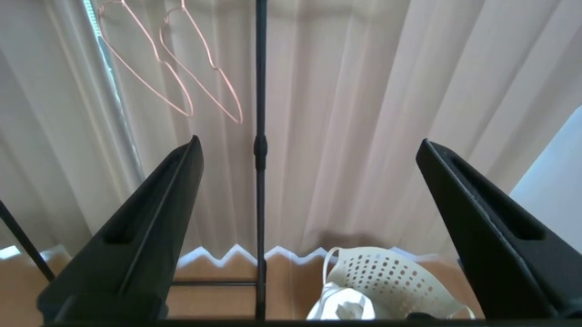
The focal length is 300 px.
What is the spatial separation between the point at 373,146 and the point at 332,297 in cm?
49.0

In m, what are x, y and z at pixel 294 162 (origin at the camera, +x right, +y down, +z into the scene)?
(0.014, -0.010, 1.076)

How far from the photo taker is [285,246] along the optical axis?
1405 mm

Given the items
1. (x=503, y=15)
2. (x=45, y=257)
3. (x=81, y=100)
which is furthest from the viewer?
(x=45, y=257)

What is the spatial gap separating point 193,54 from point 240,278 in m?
0.969

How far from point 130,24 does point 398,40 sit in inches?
26.23

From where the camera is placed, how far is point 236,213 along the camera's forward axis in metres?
1.256

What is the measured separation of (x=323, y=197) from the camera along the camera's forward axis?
1156 millimetres

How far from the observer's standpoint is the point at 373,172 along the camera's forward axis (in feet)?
3.465

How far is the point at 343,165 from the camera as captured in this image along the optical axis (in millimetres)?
1080

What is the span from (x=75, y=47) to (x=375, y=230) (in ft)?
4.085

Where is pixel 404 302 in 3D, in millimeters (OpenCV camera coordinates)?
(450, 547, 1162)

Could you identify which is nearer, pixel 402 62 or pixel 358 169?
pixel 402 62

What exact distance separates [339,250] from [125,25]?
2.992 feet

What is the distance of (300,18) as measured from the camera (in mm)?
758

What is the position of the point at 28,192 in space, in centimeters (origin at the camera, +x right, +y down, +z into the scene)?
(-94.8, 9.8, 105.1)

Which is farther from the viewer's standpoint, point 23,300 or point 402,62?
point 23,300

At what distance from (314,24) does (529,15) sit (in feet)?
1.794

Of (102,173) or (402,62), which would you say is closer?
(402,62)

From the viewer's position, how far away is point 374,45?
2.563 feet

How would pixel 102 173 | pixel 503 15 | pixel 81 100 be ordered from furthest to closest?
pixel 102 173 → pixel 81 100 → pixel 503 15

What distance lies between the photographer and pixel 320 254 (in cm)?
143.4

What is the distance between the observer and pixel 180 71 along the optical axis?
77.4 centimetres
